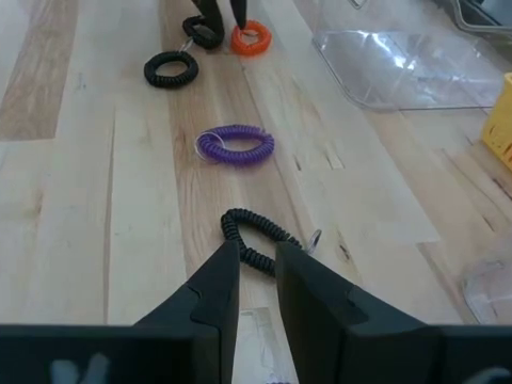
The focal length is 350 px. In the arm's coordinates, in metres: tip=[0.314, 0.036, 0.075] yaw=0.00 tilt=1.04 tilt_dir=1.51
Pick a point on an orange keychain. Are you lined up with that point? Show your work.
Orange keychain: at (248, 49)
Spot straight below the gripper: (227, 340)
Error right in the picture ≈ 0.019 m
Error up in the picture ≈ 0.281 m
Picture right, in the arm's axes = (cos(yaw), sin(yaw)) = (cos(0.00), sin(0.00)) = (1.000, 0.000)
Picture up, in the arm's axes = (-sin(yaw), cos(yaw)) = (0.000, 1.000)
Move = error right × picture right + error up × picture up = 0.019 × (1.000, 0.000) + 0.281 × (0.000, 1.000) = (0.019, 0.281) m
New position = tip + move = (0.314, 0.036) + (0.019, 0.281) = (0.333, 0.317) m
Distance to move = √(0.019² + 0.281²) = 0.282 m
Lined up (within 0.02 m)? 0.282 ≥ 0.02, so no
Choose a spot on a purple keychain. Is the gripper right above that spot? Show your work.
Purple keychain: at (212, 139)
Spot straight below the gripper: (227, 340)
Error right in the picture ≈ -0.012 m
Error up in the picture ≈ 0.148 m
Picture right, in the arm's axes = (cos(yaw), sin(yaw)) = (cos(0.00), sin(0.00)) = (1.000, 0.000)
Picture up, in the arm's axes = (-sin(yaw), cos(yaw)) = (0.000, 1.000)
Move = error right × picture right + error up × picture up = -0.012 × (1.000, 0.000) + 0.148 × (0.000, 1.000) = (-0.012, 0.148) m
New position = tip + move = (0.314, 0.036) + (-0.012, 0.148) = (0.302, 0.184) m
Distance to move = √((-0.012)² + 0.148²) = 0.148 m
Lined up (within 0.02 m)? 0.148 ≥ 0.02, so no
